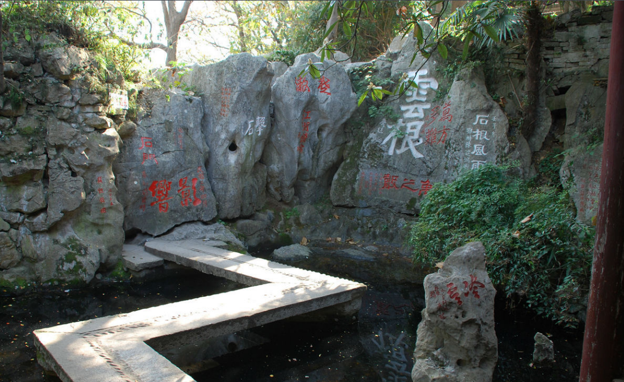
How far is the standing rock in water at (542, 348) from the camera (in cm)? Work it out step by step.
Edges: (540, 332), (539, 365)
True span ≈ 30.0 cm
Span in pixels = sqrt((540 - 539)^2 + (365 - 332)^2) = 33 px
Focal length ≈ 450 px
Distance = focal length * true span / span in pixels = 450 * 30.0 / 33 = 409.1 cm
